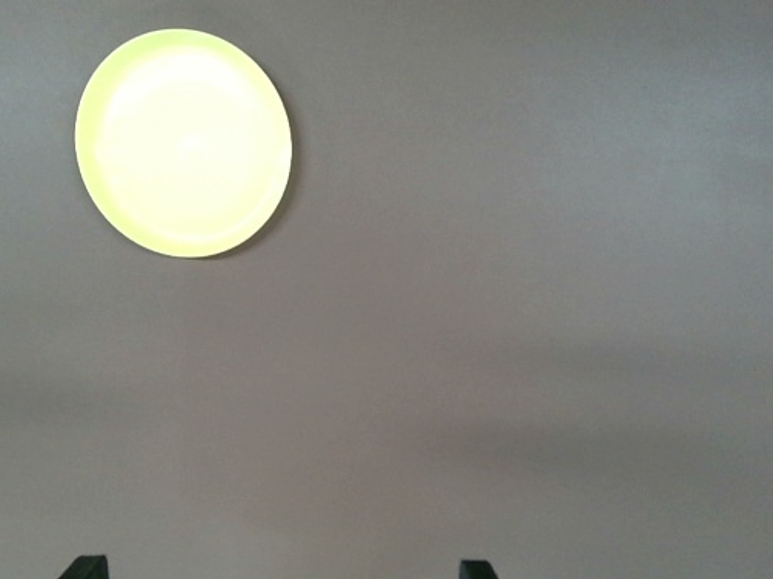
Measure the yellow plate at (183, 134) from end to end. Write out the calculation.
True span ≈ 18.6 cm
Opposite edges: (183, 29), (183, 255)
Apparent span = 255 - 29 = 226 px
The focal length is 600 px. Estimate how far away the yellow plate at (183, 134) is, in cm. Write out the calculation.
Distance = focal length × true span / apparent span = 600 × 18.6 / 226 = 49.4 cm
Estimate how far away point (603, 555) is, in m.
0.610
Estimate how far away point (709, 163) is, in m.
0.513
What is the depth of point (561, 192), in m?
0.522
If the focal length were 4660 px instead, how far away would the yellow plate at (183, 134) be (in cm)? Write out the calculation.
Distance = focal length × true span / apparent span = 4660 × 18.6 / 226 = 383.5 cm
